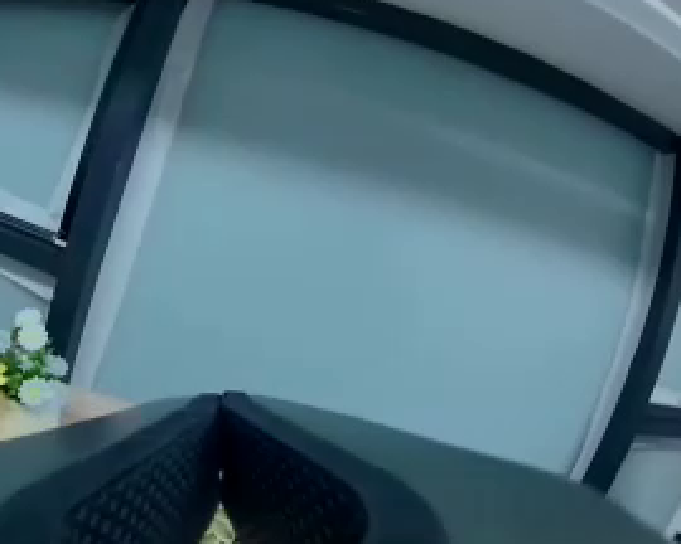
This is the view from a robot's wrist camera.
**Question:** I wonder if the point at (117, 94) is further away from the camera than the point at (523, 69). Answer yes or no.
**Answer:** no

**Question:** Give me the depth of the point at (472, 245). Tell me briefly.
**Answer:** Close to 40.5 inches.

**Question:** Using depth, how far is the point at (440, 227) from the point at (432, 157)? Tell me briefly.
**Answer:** roughly 7.1 inches

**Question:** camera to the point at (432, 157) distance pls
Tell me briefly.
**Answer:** Around 38.7 inches.

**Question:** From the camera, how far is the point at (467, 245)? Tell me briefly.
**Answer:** Approximately 40.4 inches.

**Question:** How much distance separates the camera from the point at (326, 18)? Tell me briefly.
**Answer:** Looks like 34.8 inches.

